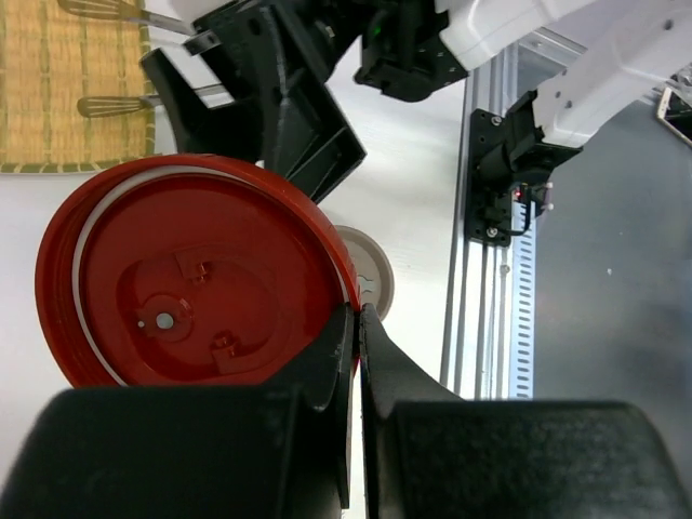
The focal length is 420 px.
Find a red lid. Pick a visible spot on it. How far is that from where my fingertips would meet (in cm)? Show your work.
Where the fingertips would meet: at (354, 314), depth ≈ 14.9 cm
Red lid: at (190, 269), depth ≈ 15.4 cm
Forward = object depth − fingertip depth = 15.4 − 14.9 = 0.5 cm
Right of the fingertips ≈ -6.0 cm
Down from the fingertips ≈ -1.6 cm
Total distance = √(forward² + right² + down²) = √(0.5² + (-6.0)² + (-1.6)²) = 6.2 cm
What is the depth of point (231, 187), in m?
0.146
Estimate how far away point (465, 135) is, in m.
0.598
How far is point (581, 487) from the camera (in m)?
0.029
